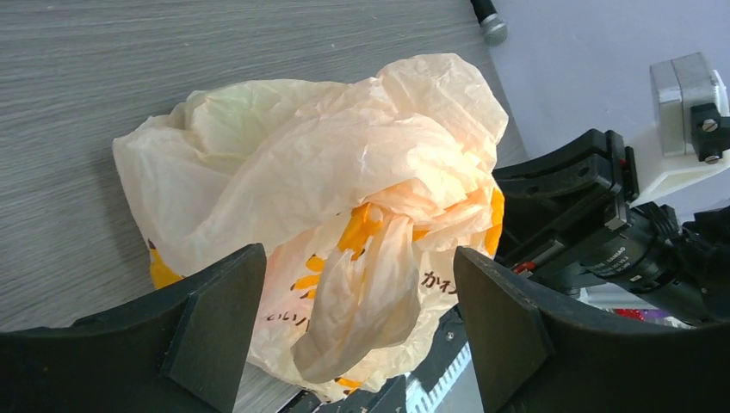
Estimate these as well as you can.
What's the camera depth reading for the spot at (429,366)?
About 16.7 inches
What is the depth value of the spot at (578,174)?
About 8.8 inches
I need to know: is the spot at (404,156) nearer the camera than the spot at (175,145) is?
Yes
